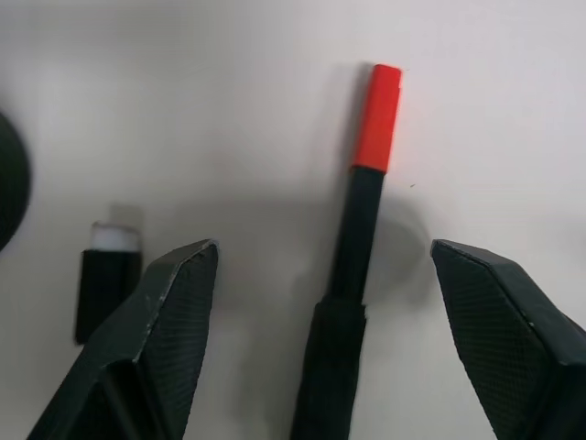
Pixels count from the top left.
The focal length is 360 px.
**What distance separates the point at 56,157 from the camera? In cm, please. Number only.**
10.8

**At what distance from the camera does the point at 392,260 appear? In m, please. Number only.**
0.108

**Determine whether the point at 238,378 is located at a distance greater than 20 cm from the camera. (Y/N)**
N

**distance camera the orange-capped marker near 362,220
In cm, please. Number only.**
10.3

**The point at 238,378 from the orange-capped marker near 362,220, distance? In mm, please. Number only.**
55

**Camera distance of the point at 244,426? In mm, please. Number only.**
95

